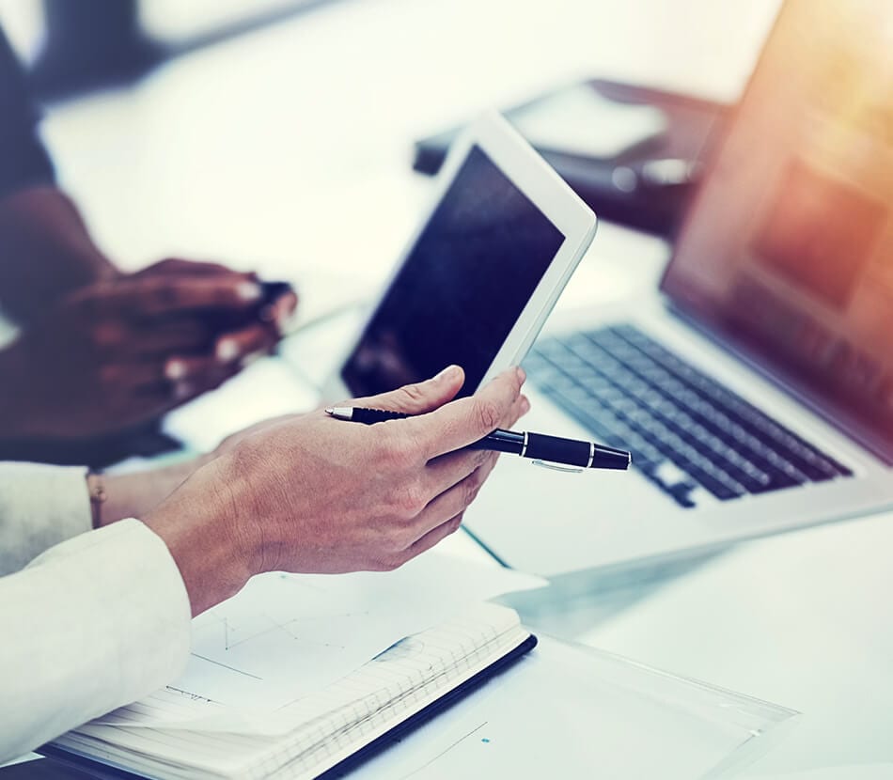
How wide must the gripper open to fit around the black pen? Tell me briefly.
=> Best guess: 1.0 cm.
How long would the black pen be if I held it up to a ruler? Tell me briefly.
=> 13.9 cm or so.
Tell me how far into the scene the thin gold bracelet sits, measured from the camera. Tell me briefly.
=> 78.6 cm from the camera.
